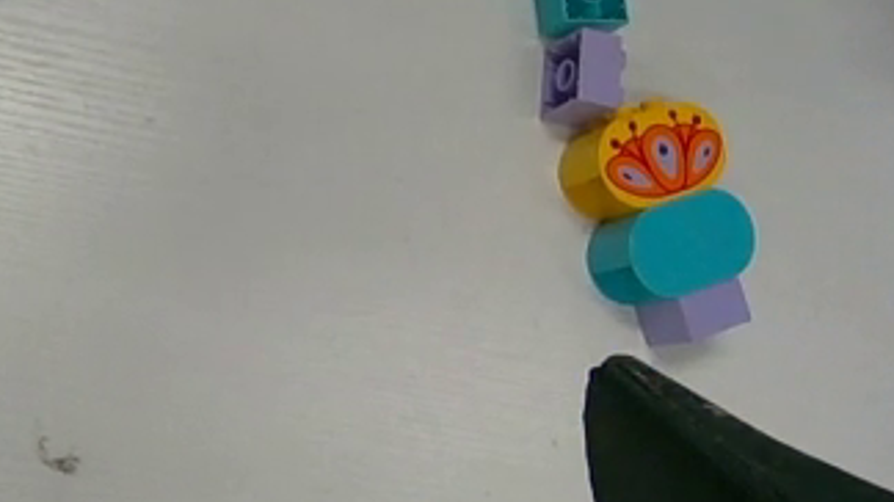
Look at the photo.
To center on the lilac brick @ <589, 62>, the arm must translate right.
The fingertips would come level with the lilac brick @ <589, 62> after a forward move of 25.3 centimeters.
